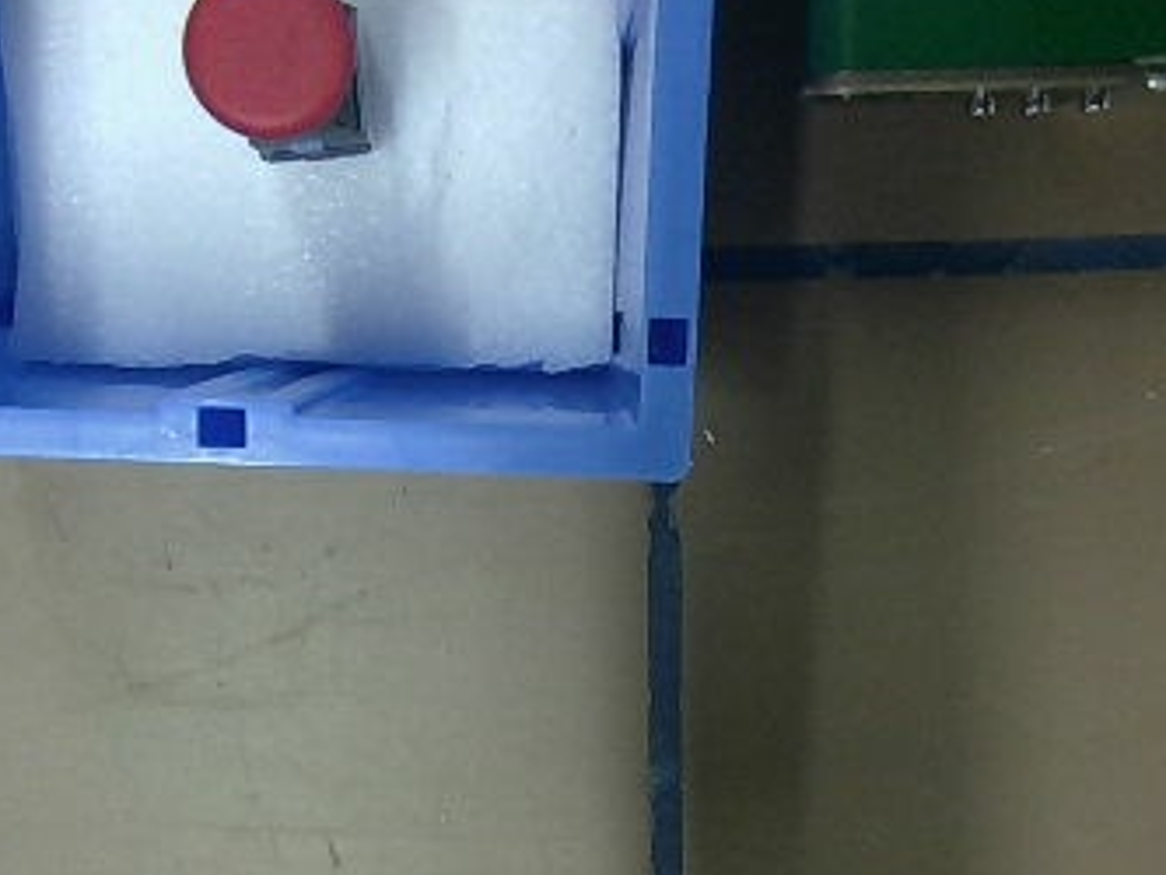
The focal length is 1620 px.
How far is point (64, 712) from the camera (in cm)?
50.5
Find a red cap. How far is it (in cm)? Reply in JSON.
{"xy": [271, 29], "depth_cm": 35.9}
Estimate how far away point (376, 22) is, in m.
0.431
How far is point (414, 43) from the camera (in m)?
0.432
